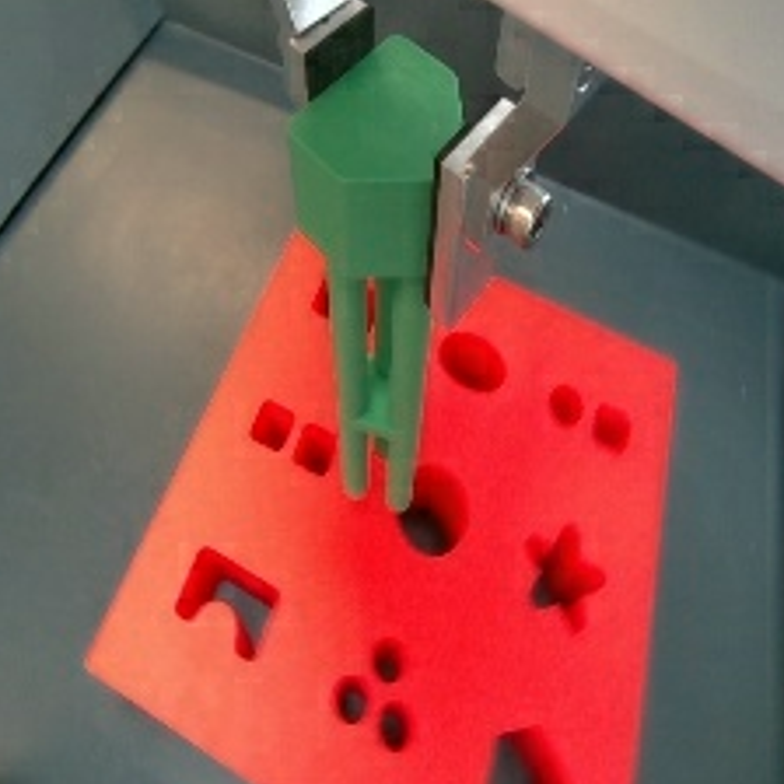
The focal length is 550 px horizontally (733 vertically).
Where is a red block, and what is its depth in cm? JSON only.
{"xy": [386, 666], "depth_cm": 25.4}
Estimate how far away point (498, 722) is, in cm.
23.1
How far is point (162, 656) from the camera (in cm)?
23.6
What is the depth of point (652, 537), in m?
0.266
